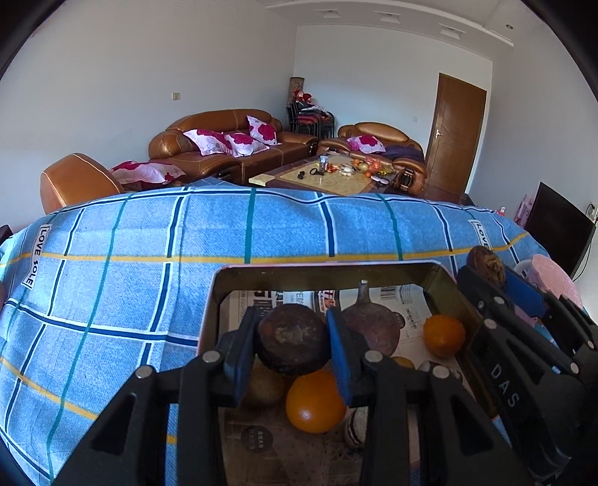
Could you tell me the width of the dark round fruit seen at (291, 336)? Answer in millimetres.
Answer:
34 mm
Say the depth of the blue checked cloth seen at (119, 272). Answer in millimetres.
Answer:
183 mm
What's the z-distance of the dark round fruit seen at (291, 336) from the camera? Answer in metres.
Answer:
0.098 m
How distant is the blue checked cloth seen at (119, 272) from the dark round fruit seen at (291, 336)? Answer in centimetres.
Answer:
19.5 cm
